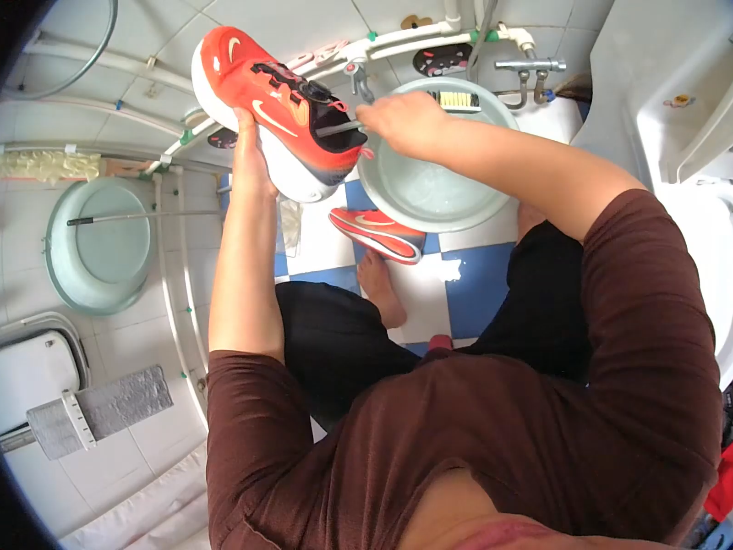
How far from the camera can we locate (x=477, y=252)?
680mm

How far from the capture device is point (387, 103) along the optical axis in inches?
11.74

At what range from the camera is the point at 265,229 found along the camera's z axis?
330mm

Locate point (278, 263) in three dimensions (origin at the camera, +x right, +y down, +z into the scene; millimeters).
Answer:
(-296, -36, 914)

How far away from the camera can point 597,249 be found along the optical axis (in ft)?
0.591

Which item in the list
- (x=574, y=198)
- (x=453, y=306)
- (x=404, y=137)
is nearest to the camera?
(x=574, y=198)

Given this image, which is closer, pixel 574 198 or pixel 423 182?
pixel 574 198

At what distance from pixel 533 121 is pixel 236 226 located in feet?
2.524

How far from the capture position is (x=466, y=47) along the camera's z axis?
1.418 feet

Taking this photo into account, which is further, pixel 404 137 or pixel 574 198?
pixel 404 137

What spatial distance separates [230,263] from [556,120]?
846mm

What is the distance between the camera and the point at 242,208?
31.0 centimetres

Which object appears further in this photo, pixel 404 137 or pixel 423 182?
pixel 423 182

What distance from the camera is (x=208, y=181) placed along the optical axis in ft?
2.515

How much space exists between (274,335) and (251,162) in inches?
8.37

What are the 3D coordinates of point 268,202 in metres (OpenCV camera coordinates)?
(-0.124, -0.089, 0.330)

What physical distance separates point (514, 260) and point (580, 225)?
193 mm

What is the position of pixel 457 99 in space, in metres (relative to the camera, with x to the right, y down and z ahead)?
(0.114, -0.232, 0.305)

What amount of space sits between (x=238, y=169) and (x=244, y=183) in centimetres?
2.0

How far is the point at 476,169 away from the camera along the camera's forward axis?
25.8 cm

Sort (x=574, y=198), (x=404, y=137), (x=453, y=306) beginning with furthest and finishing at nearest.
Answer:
(x=453, y=306) > (x=404, y=137) > (x=574, y=198)

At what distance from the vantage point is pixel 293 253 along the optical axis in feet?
2.822

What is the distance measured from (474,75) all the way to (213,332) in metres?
0.771
